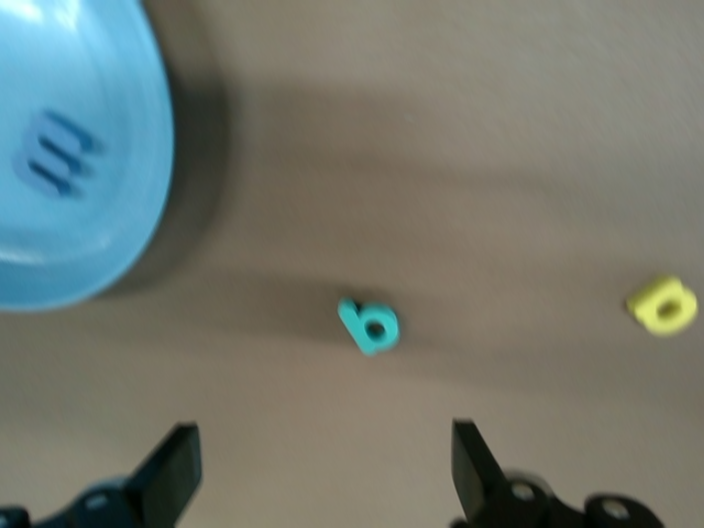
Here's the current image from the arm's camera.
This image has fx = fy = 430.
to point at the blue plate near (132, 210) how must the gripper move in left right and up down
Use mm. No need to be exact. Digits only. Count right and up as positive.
(-96, 86)

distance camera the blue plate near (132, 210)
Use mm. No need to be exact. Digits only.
202

